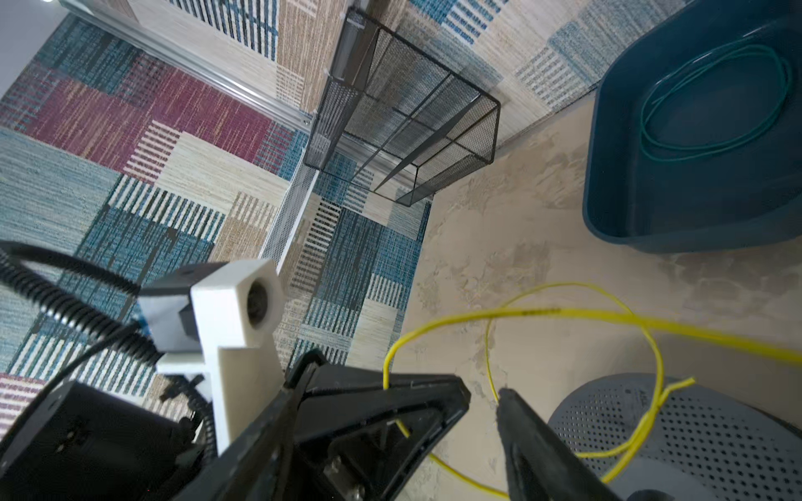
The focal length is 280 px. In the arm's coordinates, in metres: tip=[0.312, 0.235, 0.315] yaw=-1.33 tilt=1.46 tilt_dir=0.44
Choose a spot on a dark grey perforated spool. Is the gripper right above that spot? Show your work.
Dark grey perforated spool: pixel (716, 451)
Spot straight below the gripper: (725, 492)
Offset right in the picture ≈ 0.008 m, after correcting for the viewing angle (in raw pixels, the point is left of the landing spot)
Offset up in the picture ≈ 0.017 m
Picture right, in the arm's axes = (cos(yaw), sin(yaw)) = (cos(-1.33), sin(-1.33)) = (0.238, -0.971)
Picture up, in the arm's axes = (-sin(yaw), cos(yaw)) = (0.971, 0.238)
Move = offset right × picture right + offset up × picture up = 0.008 × (0.238, -0.971) + 0.017 × (0.971, 0.238) = (0.018, -0.004) m
Goal = tip + move = (0.312, 0.235) + (0.018, -0.004) = (0.330, 0.231) m
Distance to move = √(0.018² + (-0.004)²) = 0.018 m
Lined up (within 0.02 m)? 0.018 < 0.02, so yes
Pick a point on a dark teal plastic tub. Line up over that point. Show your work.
Dark teal plastic tub: pixel (725, 201)
Spot straight below the gripper: (725, 492)
Offset right in the picture ≈ 0.124 m
Offset up in the picture ≈ 0.187 m
Picture right, in the arm's axes = (cos(yaw), sin(yaw)) = (cos(-1.33), sin(-1.33)) = (0.238, -0.971)
Picture up, in the arm's axes = (-sin(yaw), cos(yaw)) = (0.971, 0.238)
Move = offset right × picture right + offset up × picture up = 0.124 × (0.238, -0.971) + 0.187 × (0.971, 0.238) = (0.211, -0.076) m
Goal = tip + move = (0.312, 0.235) + (0.211, -0.076) = (0.523, 0.159) m
Distance to move = √(0.211² + (-0.076)²) = 0.224 m
Already lined up (within 0.02 m)? 0.224 ≥ 0.02, so no
